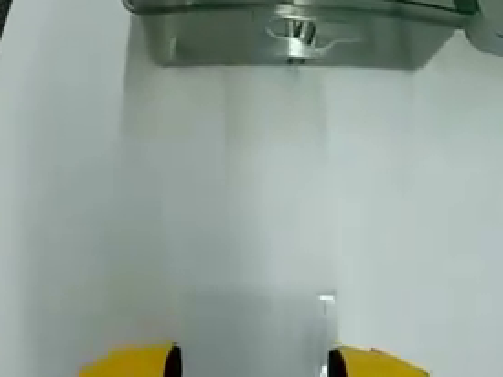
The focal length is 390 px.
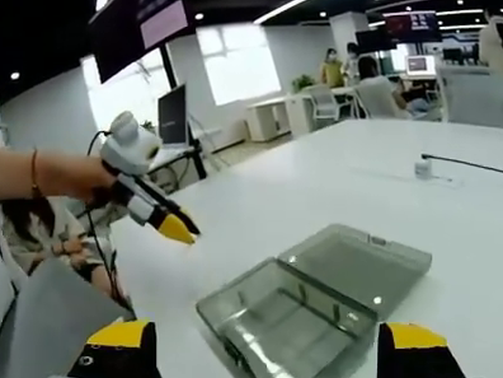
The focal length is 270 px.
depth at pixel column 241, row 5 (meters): 4.471
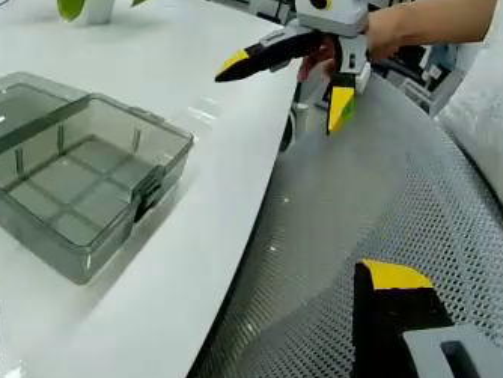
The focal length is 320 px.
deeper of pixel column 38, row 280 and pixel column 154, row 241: pixel column 154, row 241
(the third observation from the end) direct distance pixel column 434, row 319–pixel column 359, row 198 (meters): 0.056
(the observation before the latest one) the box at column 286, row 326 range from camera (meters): 0.271
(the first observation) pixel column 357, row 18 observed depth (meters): 0.109
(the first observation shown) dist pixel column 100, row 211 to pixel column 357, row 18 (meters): 0.111
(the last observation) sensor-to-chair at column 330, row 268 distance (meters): 0.216
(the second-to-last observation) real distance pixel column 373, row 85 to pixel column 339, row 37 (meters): 4.516
